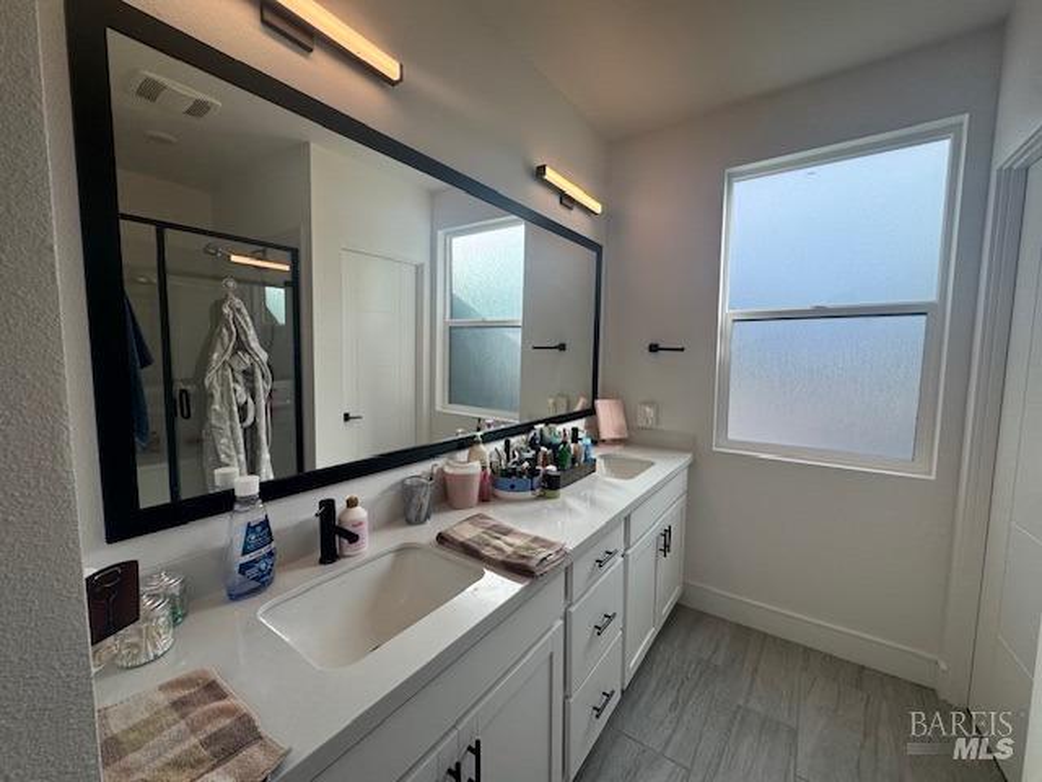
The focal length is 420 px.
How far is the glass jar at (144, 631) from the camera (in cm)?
71.5
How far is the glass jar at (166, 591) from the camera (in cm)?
78.8
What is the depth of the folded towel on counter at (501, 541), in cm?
110.3
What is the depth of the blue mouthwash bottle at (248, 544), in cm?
88.5
